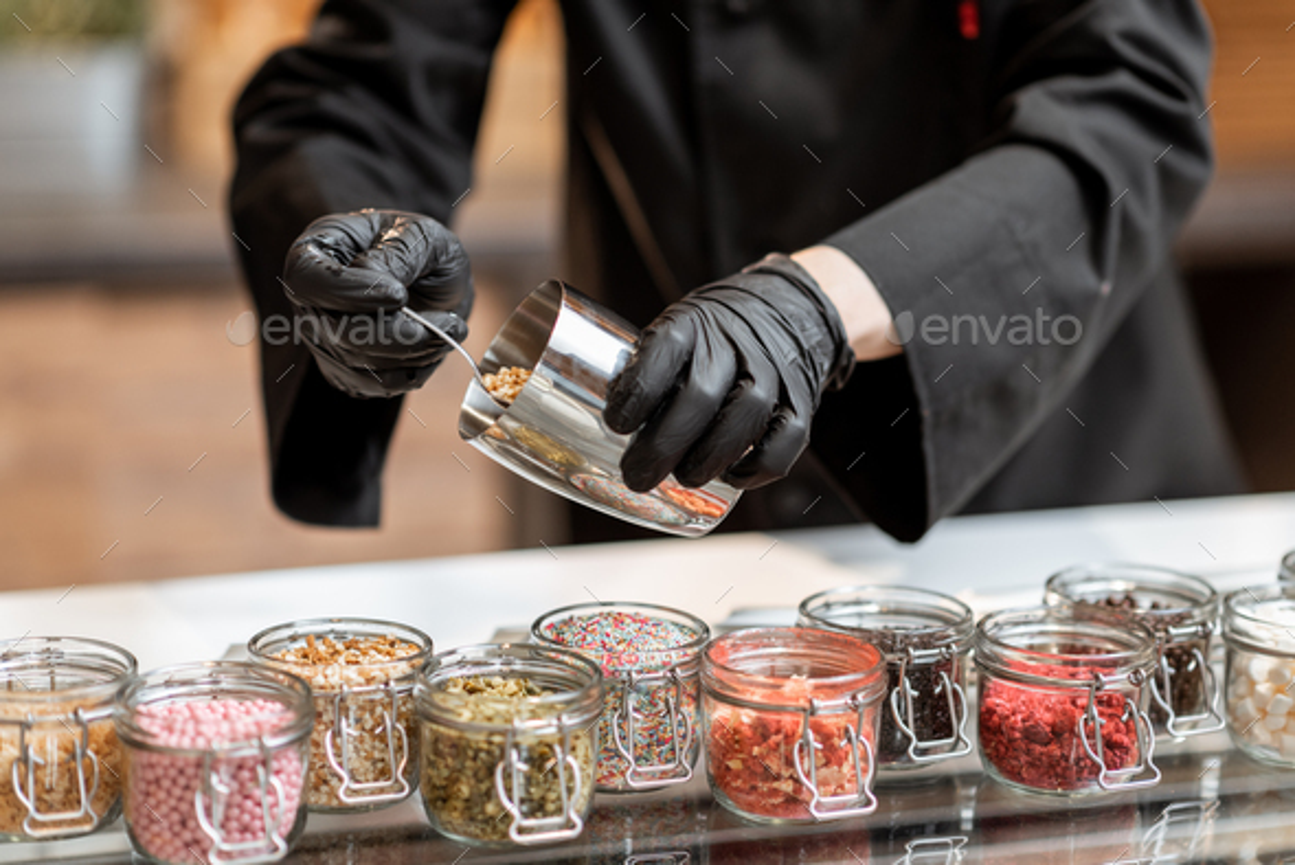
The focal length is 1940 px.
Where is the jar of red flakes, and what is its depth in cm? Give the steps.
Position in the image: (793, 723)
Endpoints: (782, 628), (802, 822)
Span in the image = √((802 − 782)² + (822 − 628)²) = 195 px
Real span ≈ 9.4 cm
Distance from the camera = focal length × real span / span in the image = 1940 × 9.4 / 195 = 93.5 cm
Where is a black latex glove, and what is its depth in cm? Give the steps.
Position in the image: (729, 380)
Endpoints: (624, 475), (824, 295)
Span in the image = √((824 − 624)² + (475 − 295)²) = 269 px
Real span ≈ 13.4 cm
Distance from the camera = focal length × real span / span in the image = 1940 × 13.4 / 269 = 96.6 cm
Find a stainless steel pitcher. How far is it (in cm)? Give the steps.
Position in the image: (576, 413)
Endpoints: (505, 321), (688, 536)
Span in the image = √((688 − 505)² + (536 − 321)²) = 282 px
Real span ≈ 13.9 cm
Distance from the camera = focal length × real span / span in the image = 1940 × 13.9 / 282 = 95.6 cm
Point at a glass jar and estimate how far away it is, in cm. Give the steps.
Position in the image: (508, 743)
Endpoints: (503, 846), (516, 646)
Span in the image = √((516 − 503)² + (846 − 646)²) = 200 px
Real span ≈ 9.3 cm
Distance from the camera = focal length × real span / span in the image = 1940 × 9.3 / 200 = 90.2 cm
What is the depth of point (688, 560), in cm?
130.6
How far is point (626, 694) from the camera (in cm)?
94.9
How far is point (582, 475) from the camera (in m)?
0.97
